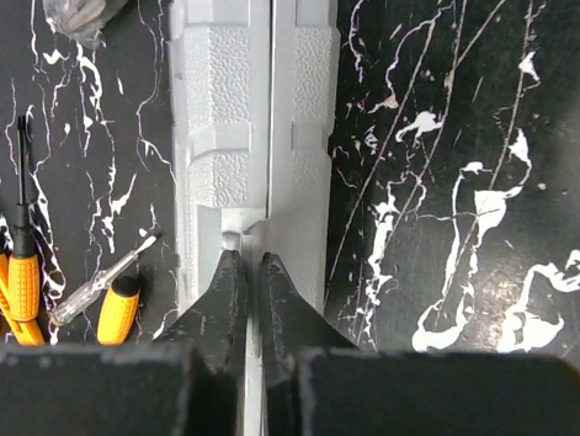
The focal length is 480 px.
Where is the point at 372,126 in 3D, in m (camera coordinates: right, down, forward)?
(0.040, -0.045, 0.235)

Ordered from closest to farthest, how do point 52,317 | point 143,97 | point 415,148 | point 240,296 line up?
point 240,296 < point 415,148 < point 143,97 < point 52,317

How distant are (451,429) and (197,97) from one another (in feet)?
0.428

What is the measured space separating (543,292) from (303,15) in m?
0.164

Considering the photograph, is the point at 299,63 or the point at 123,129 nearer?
the point at 299,63

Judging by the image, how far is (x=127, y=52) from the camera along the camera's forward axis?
0.932 ft

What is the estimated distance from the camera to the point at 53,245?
1.181 feet

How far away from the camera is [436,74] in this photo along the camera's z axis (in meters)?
0.218

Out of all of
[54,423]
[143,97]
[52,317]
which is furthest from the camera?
[52,317]

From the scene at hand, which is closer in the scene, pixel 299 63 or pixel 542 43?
pixel 299 63

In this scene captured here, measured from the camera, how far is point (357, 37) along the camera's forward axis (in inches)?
8.94

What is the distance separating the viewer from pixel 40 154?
0.341 metres

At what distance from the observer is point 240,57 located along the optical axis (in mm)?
142

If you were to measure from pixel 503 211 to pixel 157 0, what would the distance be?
214 mm

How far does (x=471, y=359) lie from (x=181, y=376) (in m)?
0.021

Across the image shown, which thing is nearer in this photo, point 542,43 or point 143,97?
point 542,43

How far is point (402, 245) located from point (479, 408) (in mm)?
217

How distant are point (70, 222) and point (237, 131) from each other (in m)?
0.247

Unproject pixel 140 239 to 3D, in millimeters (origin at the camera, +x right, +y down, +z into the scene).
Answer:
(-100, 14, 320)

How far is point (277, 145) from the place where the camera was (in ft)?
0.503

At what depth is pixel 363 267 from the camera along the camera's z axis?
25.7 cm

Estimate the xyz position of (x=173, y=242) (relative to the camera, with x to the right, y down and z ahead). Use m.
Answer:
(-0.076, 0.015, 0.307)

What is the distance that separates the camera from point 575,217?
0.689 ft
